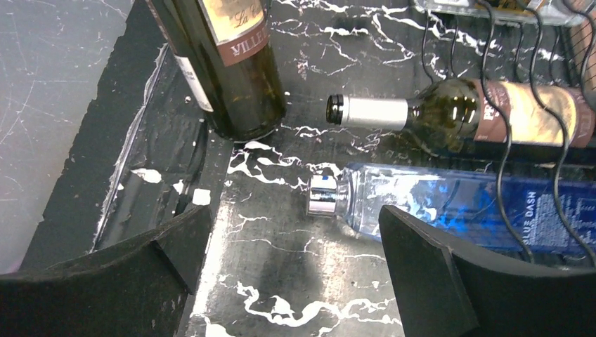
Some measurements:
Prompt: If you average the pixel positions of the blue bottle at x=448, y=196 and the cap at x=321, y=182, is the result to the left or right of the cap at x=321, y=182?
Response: Right

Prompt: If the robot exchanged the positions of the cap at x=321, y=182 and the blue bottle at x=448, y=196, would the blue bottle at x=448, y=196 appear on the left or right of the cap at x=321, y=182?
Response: Left

